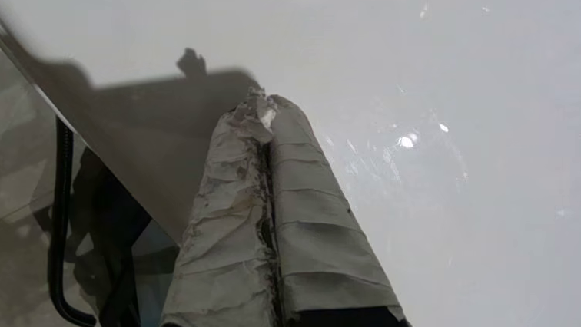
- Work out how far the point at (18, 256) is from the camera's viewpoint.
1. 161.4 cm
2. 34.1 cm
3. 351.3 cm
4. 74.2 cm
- 4.
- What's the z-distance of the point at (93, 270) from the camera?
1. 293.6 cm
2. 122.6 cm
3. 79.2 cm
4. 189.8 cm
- 3.
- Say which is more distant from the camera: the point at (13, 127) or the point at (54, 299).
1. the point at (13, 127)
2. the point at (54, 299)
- 2.
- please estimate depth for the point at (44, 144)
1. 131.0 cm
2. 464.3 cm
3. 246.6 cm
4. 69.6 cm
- 4.
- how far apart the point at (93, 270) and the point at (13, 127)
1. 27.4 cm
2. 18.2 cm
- 1.
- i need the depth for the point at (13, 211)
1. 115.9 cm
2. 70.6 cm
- 2.
